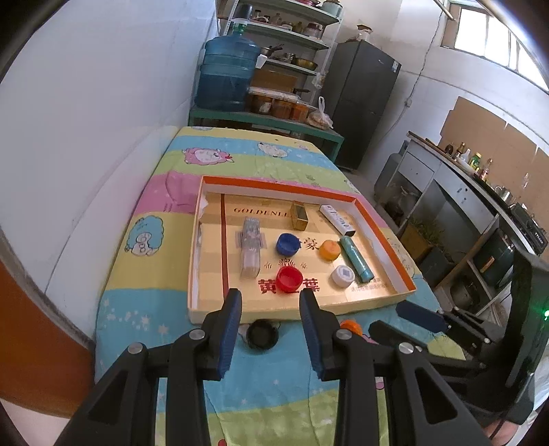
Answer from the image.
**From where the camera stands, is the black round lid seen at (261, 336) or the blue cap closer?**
the black round lid

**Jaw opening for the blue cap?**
3.0 cm

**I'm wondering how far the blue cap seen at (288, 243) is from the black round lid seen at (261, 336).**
13.3 cm

